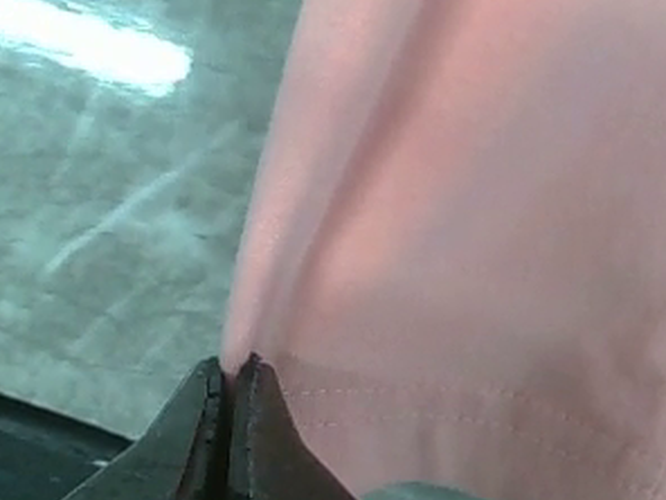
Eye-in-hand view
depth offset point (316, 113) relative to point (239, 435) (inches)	1.9
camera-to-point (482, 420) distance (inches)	7.0
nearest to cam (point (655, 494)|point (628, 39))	point (628, 39)
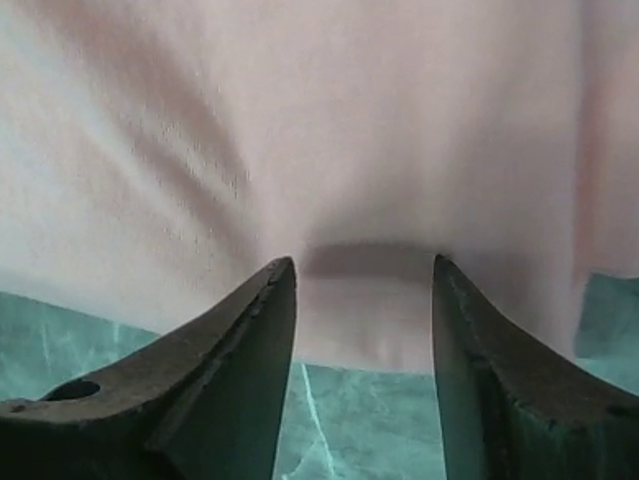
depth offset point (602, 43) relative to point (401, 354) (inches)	-2.3
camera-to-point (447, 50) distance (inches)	5.1
